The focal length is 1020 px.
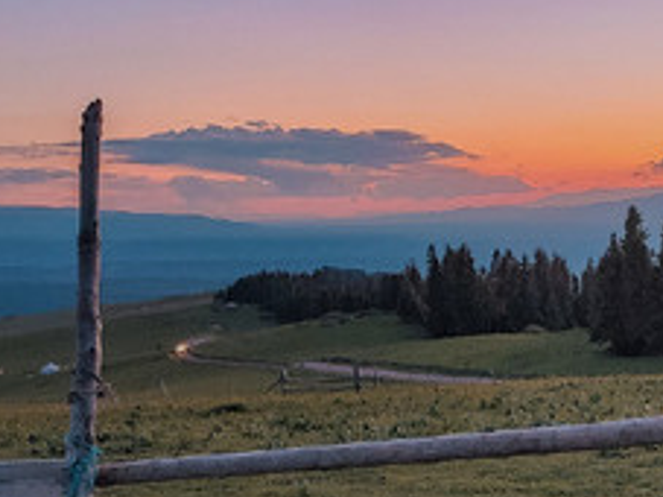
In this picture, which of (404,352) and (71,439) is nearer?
(71,439)

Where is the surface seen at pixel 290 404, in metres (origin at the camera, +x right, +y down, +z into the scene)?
(-0.85, 3.66, 25.10)

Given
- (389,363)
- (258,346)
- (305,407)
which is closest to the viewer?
(305,407)

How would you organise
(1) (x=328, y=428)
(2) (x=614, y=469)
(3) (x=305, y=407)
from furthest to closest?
(3) (x=305, y=407)
(1) (x=328, y=428)
(2) (x=614, y=469)

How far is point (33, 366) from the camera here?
82701 millimetres

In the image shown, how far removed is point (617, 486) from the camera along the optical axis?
1135 centimetres

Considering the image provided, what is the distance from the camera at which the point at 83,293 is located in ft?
23.3

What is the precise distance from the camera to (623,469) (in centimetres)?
1246

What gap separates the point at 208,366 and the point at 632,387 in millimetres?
49873

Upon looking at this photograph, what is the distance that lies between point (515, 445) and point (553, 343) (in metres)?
62.5

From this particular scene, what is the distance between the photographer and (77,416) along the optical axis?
281 inches

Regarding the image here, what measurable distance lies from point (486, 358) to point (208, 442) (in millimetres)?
44754

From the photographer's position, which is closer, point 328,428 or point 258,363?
point 328,428

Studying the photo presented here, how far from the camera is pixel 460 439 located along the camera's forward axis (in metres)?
6.43

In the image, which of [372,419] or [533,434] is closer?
[533,434]

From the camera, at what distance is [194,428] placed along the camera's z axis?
20.8 m

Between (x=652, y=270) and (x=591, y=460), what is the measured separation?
53.1 m

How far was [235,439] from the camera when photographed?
18369 millimetres

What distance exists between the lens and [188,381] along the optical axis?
6325cm

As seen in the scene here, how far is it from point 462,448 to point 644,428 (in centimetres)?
114

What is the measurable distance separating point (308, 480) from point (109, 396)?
6643 mm

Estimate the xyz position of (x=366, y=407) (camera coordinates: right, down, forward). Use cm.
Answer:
(87, 353, 2336)

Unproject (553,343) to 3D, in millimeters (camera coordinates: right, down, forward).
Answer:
(14828, 6383, 67132)
